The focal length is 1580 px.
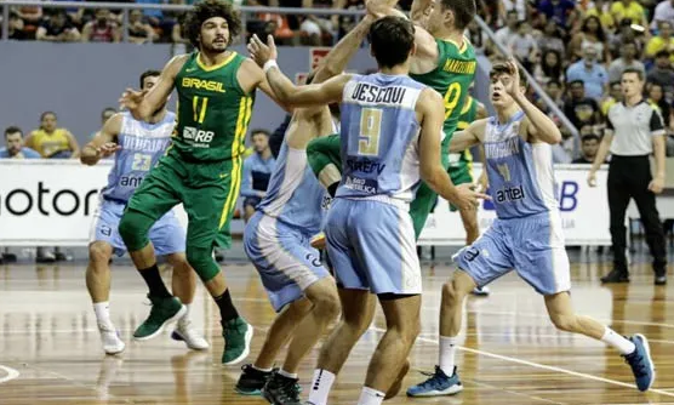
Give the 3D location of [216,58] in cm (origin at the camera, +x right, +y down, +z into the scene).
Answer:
(-73, -87, 956)

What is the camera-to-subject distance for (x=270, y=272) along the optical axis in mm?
8406

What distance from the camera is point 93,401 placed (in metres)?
8.35

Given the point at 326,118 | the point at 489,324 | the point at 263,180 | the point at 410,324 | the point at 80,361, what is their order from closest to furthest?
the point at 410,324 → the point at 326,118 → the point at 80,361 → the point at 489,324 → the point at 263,180

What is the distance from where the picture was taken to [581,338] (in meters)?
11.7

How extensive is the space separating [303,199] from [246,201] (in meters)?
10.9

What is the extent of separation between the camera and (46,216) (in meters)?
18.7

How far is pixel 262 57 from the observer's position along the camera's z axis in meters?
7.78

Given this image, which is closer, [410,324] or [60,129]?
[410,324]

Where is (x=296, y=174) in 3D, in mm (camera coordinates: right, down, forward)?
(-216, -152, 8432)

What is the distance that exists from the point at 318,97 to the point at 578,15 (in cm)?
1756

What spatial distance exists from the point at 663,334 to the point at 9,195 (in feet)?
29.9

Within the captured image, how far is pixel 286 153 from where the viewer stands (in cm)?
847

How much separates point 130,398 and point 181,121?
1.93 meters

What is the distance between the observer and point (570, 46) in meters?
23.9

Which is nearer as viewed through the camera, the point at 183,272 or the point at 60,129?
the point at 183,272

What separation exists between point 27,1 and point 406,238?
48.5 feet

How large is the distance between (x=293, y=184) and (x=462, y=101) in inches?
49.8

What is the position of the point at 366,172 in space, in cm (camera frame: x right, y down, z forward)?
(13, -13, 697)

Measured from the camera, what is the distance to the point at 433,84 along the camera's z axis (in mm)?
8810

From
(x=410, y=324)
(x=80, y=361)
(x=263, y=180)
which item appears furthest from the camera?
(x=263, y=180)

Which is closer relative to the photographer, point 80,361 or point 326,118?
point 326,118

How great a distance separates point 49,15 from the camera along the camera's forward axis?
854 inches
